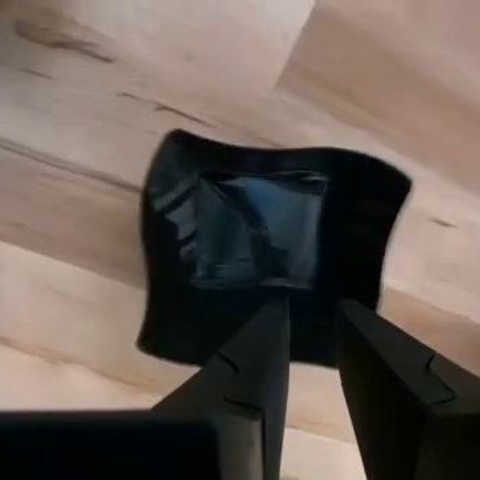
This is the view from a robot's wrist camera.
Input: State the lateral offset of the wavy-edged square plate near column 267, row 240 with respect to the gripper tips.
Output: Left by 1.5 centimetres
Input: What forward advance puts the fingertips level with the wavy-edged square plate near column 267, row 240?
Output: 7.2 centimetres
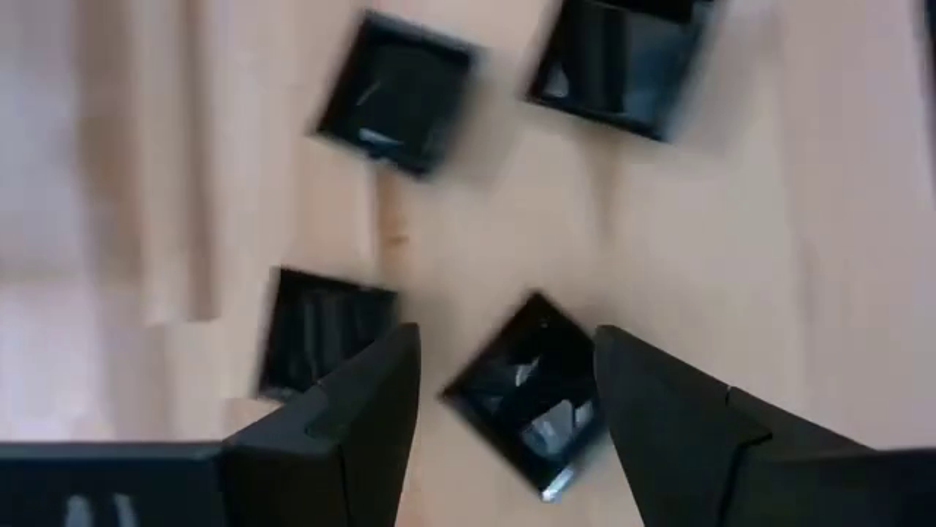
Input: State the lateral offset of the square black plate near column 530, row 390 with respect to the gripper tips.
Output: Right by 1.4 centimetres
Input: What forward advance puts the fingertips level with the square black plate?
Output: 7.2 centimetres
